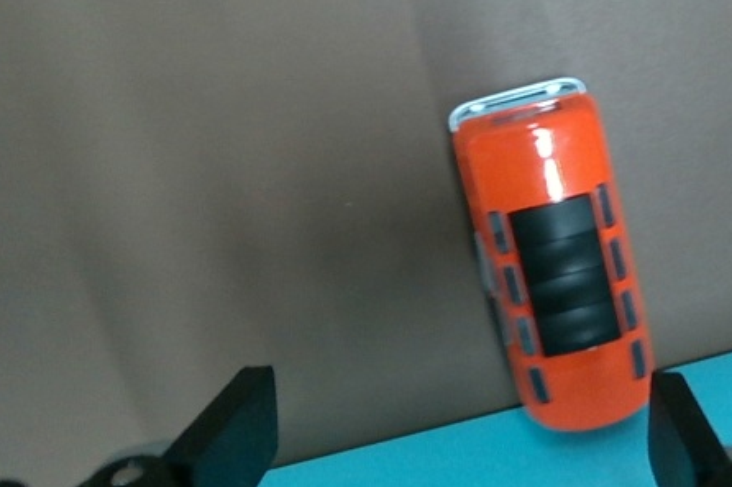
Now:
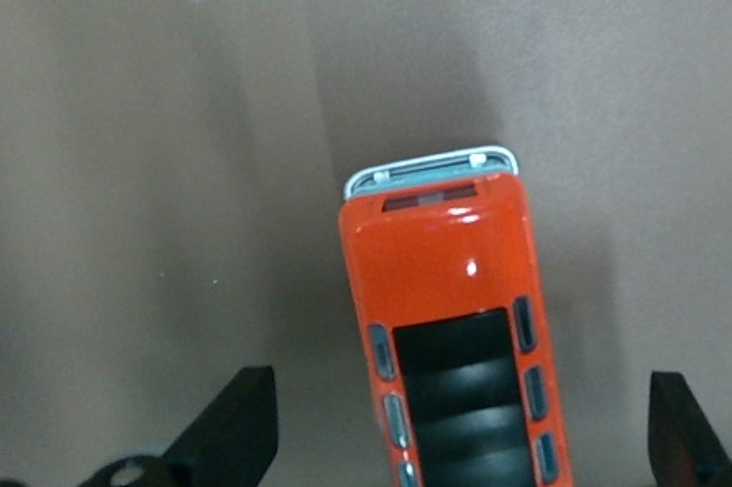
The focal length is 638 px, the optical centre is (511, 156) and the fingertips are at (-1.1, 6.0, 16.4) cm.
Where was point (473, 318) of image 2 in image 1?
[566, 203]
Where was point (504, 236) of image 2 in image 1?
[585, 139]
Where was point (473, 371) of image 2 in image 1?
[567, 244]
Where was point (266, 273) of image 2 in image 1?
[389, 193]
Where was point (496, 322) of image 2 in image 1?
[583, 205]
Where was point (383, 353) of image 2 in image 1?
[500, 233]
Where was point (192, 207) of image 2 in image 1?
[326, 146]
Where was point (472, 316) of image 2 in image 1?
[565, 201]
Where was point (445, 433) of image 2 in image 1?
[549, 292]
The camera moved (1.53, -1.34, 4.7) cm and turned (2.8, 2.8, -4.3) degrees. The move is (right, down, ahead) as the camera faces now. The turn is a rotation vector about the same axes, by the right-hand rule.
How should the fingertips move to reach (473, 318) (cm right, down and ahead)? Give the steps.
In image 1: (566, 203)
Lens distortion: small
Without the rotation = (566, 203) rotated by (-2.8, -2.8, 4.3) degrees = (530, 237)
Parallax in y = 237 - 318 = -81 px
Pixels from centre = 237 - 156 = 81 px
Depth = (focal length · move down - pixels from centre · move ahead) / parallax = (638 · (-1.34) - 81 · 4.7) / (-81) = (-854.92 - 380.7) / (-81) = -1235.62 / (-81) = 15.3 cm
Right of the camera = (x - centre x) · depth / focal length = (473 - 511) · 15.3 / 638 = -0.9 cm
Down from the camera = (y - centre y) · depth / focal length = (318 - 156) · 15.3 / 638 = 3.9 cm
Offset = (right, down, depth) - fingertips = (-0.9, 3.9, 15.3) - (-1.1, 6.0, 16.4) = (0.2, -2.1, -1.1) cm
Between the fingers? no
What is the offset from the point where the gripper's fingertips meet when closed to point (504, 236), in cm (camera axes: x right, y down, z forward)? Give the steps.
In image 1: (585, 139)
Lens distortion: small
Without the rotation = (585, 139) rotated by (-2.8, -2.8, 4.3) degrees = (553, 175)
Parallax in y = 175 - 236 = -61 px
Pixels from centre = 175 - 156 = 19 px
Depth = (focal length · move down - pixels from centre · move ahead) / parallax = (638 · (-1.34) - 19 · 4.7) / (-61) = (-854.92 - 89.3) / (-61) = -944.22 / (-61) = 15.5 cm
Right of the camera = (x - centre x) · depth / focal length = (504 - 511) · 15.5 / 638 = -0.2 cm
Down from the camera = (y - centre y) · depth / focal length = (236 - 156) · 15.5 / 638 = 1.9 cm
Offset = (right, down, depth) - fingertips = (-0.2, 1.9, 15.5) - (-1.1, 6.0, 16.4) = (0.9, -4.1, -0.9) cm
Between the fingers? no
